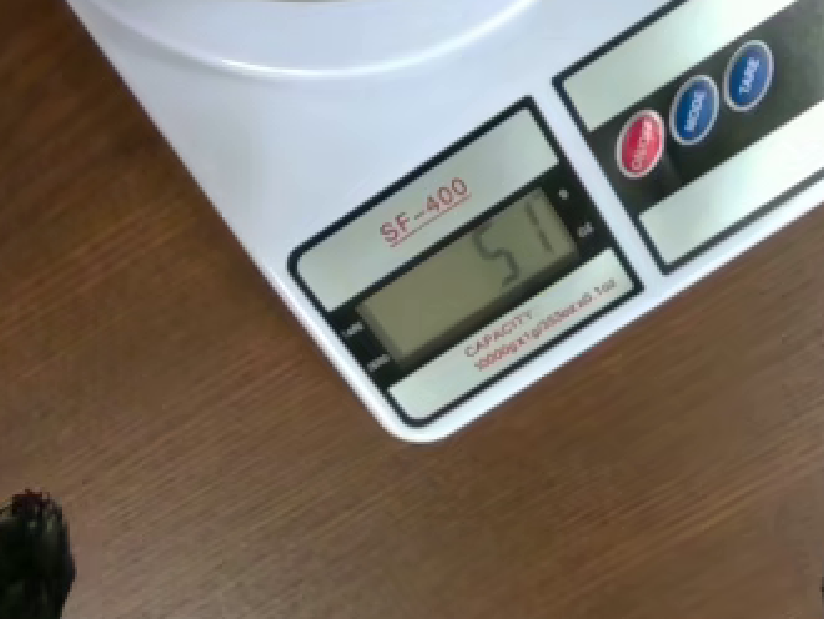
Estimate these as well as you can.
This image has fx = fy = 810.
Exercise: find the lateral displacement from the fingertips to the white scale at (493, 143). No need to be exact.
Right 7 mm

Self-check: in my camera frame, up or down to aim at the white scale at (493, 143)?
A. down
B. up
B

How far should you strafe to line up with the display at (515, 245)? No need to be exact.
Right 13 mm

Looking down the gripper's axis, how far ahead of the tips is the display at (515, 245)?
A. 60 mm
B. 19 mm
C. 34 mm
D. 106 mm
D

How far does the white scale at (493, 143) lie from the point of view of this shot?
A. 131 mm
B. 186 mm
B

